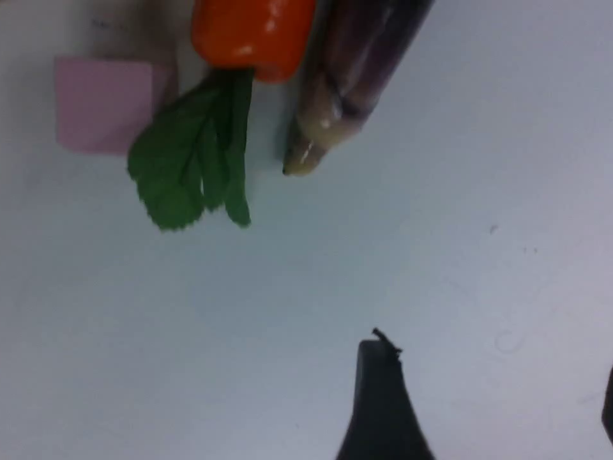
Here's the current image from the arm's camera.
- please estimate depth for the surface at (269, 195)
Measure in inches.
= 9.5
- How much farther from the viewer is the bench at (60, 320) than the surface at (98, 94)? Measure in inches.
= 2.2
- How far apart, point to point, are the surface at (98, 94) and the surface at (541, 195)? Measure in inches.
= 6.8
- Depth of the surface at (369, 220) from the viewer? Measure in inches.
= 9.5
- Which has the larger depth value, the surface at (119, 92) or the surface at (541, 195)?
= surface at (541, 195)
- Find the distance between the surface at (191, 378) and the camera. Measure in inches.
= 10.2
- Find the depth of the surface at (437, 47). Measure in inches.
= 8.9
